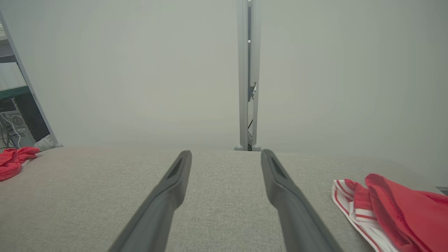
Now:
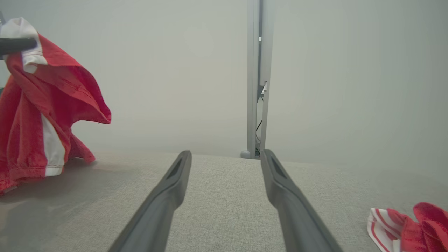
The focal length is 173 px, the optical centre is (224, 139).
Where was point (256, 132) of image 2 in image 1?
[248, 129]
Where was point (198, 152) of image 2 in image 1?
[195, 149]
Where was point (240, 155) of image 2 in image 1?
[234, 149]
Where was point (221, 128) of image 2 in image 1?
[216, 126]
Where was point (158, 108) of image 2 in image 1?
[156, 108]
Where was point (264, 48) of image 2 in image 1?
[253, 51]
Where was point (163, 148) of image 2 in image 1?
[162, 145]
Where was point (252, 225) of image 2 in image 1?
[244, 197]
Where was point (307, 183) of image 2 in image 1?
[288, 167]
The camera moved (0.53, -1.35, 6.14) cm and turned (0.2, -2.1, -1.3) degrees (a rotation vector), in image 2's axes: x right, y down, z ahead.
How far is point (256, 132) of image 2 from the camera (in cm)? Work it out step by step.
Same point in image 1: (248, 129)
Lens distortion: small
Without the rotation = (248, 129) rotated by (-0.2, 2.1, 1.3) degrees = (255, 130)
Parallax in y = 130 - 132 = -2 px, too small to triangulate
Depth: about 64.0 cm
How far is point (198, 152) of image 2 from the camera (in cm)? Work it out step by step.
Same point in image 1: (195, 149)
Lens distortion: small
Without the rotation = (195, 149) rotated by (-0.2, 2.1, 1.3) degrees = (201, 149)
Parallax in x = 201 - 198 = 3 px, too small to triangulate
Depth: about 70.6 cm
